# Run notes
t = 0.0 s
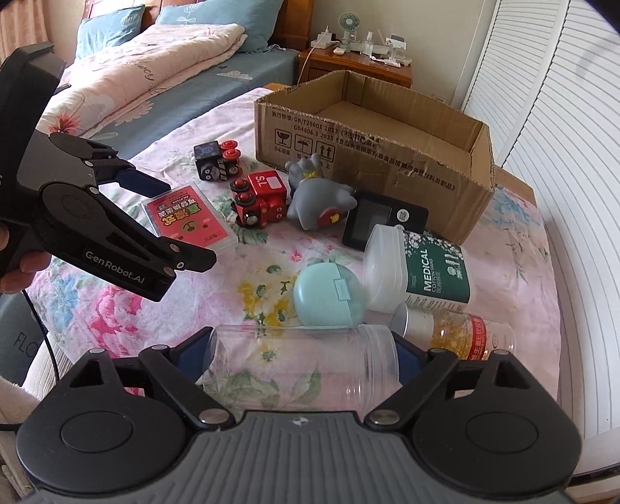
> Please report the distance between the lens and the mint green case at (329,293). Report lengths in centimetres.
~20.0 centimetres
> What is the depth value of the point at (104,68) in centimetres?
~55.1 centimetres
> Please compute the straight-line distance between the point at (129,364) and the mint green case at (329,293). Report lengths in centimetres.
~14.5 centimetres
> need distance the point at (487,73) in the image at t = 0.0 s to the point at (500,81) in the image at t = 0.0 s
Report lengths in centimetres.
~20.0 centimetres
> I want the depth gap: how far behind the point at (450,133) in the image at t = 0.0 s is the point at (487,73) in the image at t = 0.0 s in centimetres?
~45.9 centimetres
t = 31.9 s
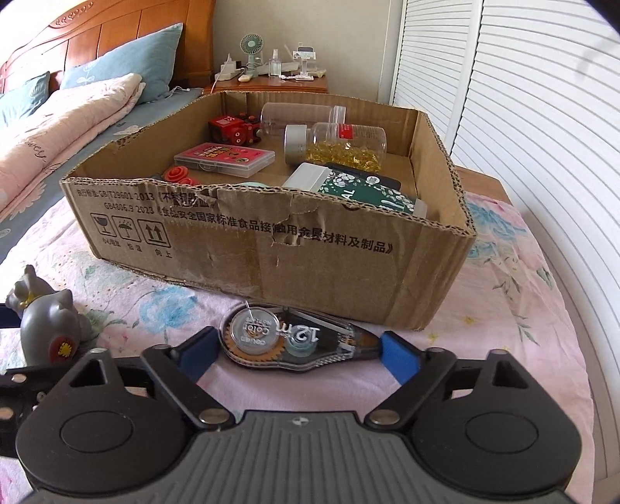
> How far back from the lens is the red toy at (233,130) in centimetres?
~28.7 centimetres
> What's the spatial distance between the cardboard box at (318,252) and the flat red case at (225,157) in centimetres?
~17.1 centimetres
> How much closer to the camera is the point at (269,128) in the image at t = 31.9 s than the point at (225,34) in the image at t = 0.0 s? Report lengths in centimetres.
53.5 centimetres
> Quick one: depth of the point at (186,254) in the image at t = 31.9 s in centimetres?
~15.6 centimetres
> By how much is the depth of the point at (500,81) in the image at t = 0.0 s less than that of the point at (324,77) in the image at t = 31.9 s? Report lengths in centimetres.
32.8 centimetres
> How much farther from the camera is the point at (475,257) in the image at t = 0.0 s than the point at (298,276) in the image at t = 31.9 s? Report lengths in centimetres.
11.7 centimetres
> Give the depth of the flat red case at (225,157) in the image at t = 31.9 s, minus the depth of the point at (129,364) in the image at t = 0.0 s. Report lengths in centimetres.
17.2 centimetres
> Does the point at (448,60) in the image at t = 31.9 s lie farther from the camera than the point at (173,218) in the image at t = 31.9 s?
yes
